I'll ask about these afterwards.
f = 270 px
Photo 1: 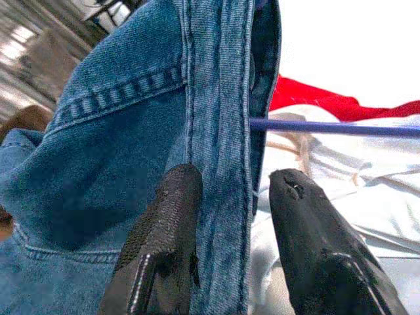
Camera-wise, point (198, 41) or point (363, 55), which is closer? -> The nearer one is point (198, 41).
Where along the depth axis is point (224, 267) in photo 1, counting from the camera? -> It's roughly 9.1 cm from the lens.
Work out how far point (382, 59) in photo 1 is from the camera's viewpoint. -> About 24.8 cm.
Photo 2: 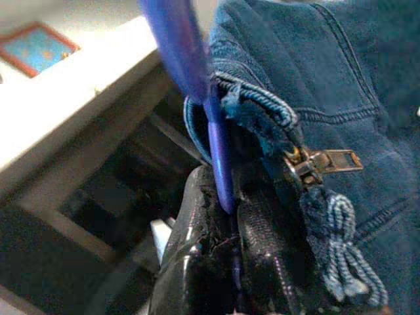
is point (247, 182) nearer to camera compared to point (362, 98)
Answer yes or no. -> yes
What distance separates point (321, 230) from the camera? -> I'd say 7.1 cm.
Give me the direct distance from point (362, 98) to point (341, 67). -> approx 2.7 cm
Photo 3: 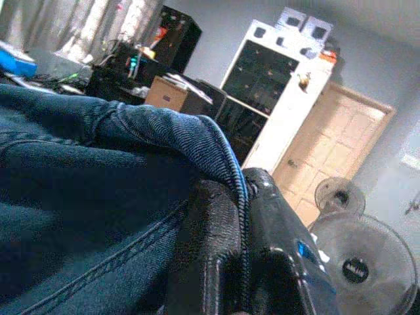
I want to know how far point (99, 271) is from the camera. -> About 10.1 cm from the camera.
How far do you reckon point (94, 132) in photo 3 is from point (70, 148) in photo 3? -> Approximately 1.2 cm.
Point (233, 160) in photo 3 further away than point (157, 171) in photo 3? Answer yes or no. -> no
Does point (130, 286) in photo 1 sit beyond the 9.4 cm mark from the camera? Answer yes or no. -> no
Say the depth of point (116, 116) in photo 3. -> Somewhere near 11.2 cm.
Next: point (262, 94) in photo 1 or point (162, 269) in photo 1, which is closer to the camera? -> Going with point (162, 269) in photo 1.
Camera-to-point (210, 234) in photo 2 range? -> It's roughly 6.2 cm from the lens.
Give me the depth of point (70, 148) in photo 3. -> Close to 11.3 cm.
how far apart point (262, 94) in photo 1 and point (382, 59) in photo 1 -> Looks like 20.8 cm.
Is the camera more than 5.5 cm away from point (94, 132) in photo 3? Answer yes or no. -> yes
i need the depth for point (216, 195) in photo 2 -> That's 7.1 cm.
